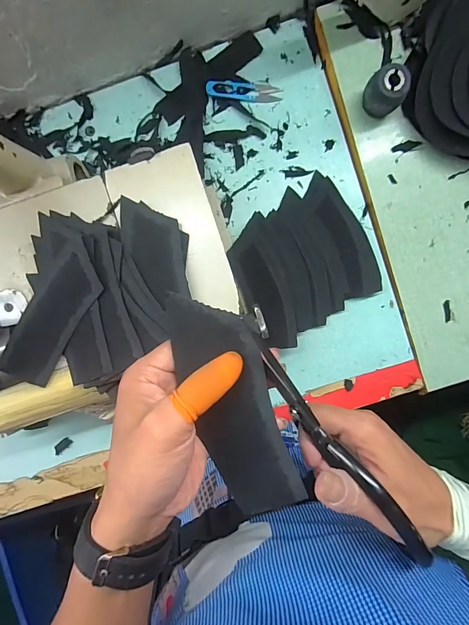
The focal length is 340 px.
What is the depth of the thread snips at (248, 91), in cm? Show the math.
Edge pixels: (205, 88), (281, 98)
Actual span ≈ 10.4 cm
Span in pixels = √((281 − 205)² + (98 − 88)²) = 77 px
Depth = focal length × actual span ÷ span in pixels = 340 × 10.4 ÷ 77 = 45.9 cm
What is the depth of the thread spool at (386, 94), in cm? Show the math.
Edge pixels: (405, 65), (368, 115)
Actual span ≈ 7.7 cm
Span in pixels = √((405 − 368)² + (115 − 65)²) = 62 px
Depth = focal length × actual span ÷ span in pixels = 340 × 7.7 ÷ 62 = 42.2 cm
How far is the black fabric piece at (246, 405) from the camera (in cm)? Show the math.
Edge pixels: (175, 293), (249, 516)
Actual span ≈ 15.2 cm
Span in pixels = √((249 − 175)² + (516 − 293)²) = 235 px
Depth = focal length × actual span ÷ span in pixels = 340 × 15.2 ÷ 235 = 22.0 cm
